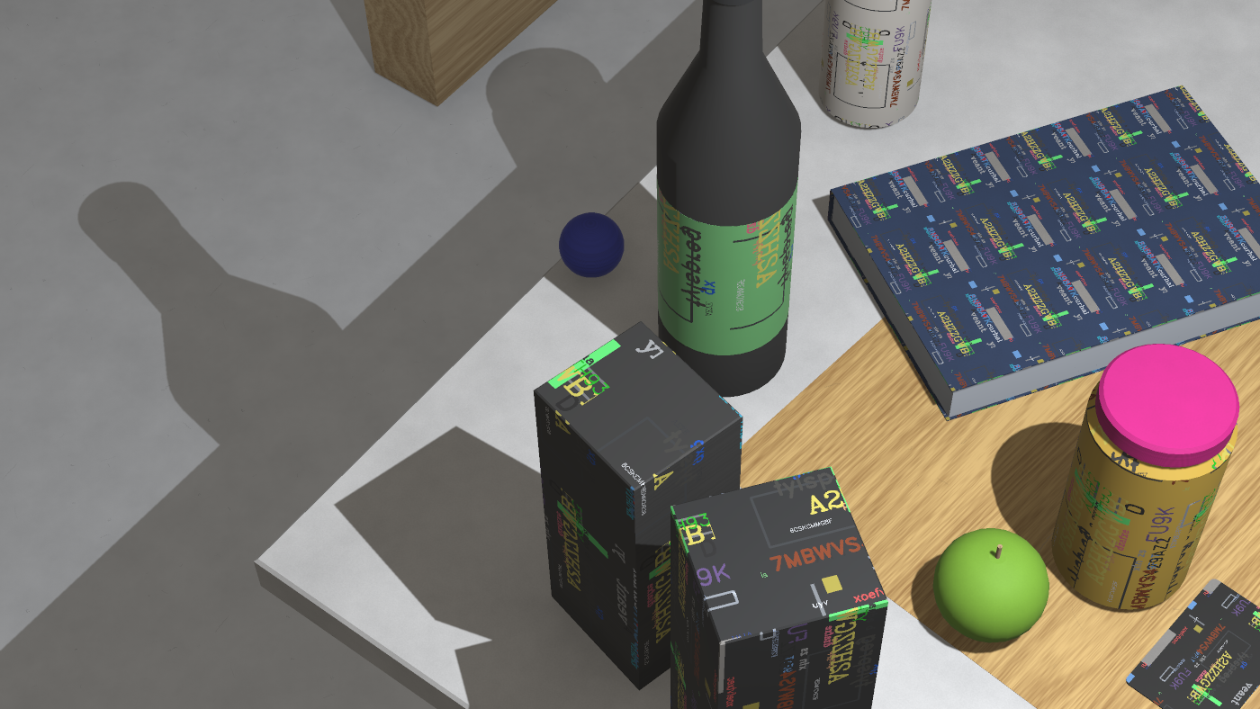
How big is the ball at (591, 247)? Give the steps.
Physical size ≈ 3.9 cm
Endpoints: (591, 212), (591, 277)
Apparent size = 277 - 212 = 65 px
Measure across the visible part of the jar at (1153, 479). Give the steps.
Physical size ≈ 7.2 cm
Endpoints: (1075, 453), (1214, 499)
Apparent size = √((1214 - 1075)² + (499 - 453)²) = 146 px
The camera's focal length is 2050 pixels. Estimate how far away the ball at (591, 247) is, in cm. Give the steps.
Depth = focal length · physical size / apparent size = 2050 · 3.9 / 65 = 123.0 cm
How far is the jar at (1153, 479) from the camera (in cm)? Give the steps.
Depth = focal length · physical size / apparent size = 2050 · 7.2 / 146 = 101.1 cm
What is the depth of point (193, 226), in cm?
222.4
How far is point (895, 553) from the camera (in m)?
1.127
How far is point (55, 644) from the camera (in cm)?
190.4
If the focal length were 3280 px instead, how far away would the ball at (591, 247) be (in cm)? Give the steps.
Depth = focal length · physical size / apparent size = 3280 · 3.9 / 65 = 196.8 cm
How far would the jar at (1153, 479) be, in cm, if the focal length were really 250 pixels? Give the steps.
Depth = focal length · physical size / apparent size = 250 · 7.2 / 146 = 12.3 cm
